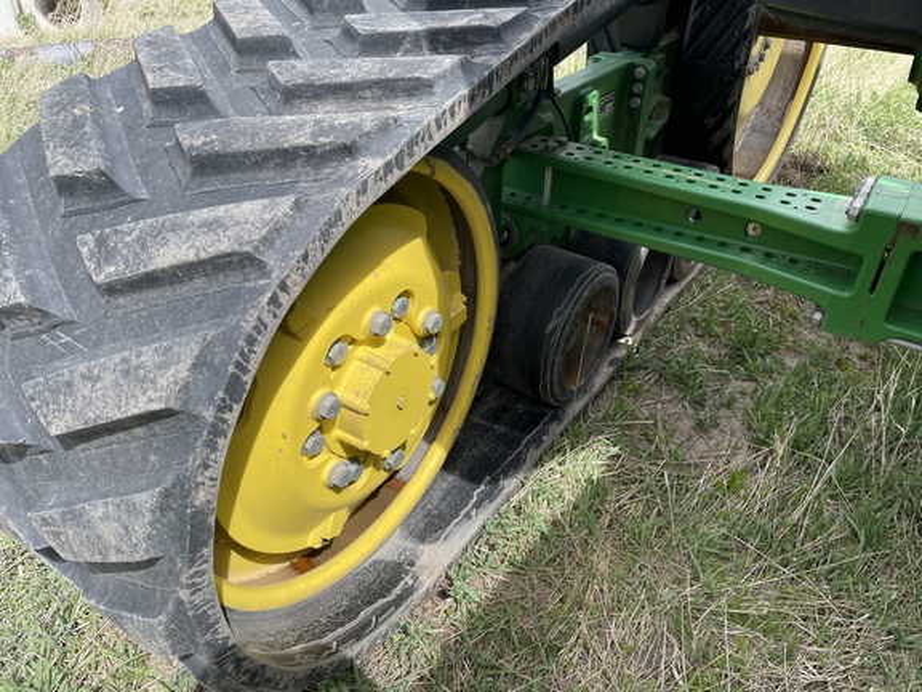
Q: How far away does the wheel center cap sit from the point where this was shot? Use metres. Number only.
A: 2.28
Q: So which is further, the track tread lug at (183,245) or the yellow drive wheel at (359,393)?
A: yellow drive wheel
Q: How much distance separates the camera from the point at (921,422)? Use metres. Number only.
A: 3.01
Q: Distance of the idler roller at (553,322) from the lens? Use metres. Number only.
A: 2.81
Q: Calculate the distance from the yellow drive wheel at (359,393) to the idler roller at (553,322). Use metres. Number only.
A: 0.70
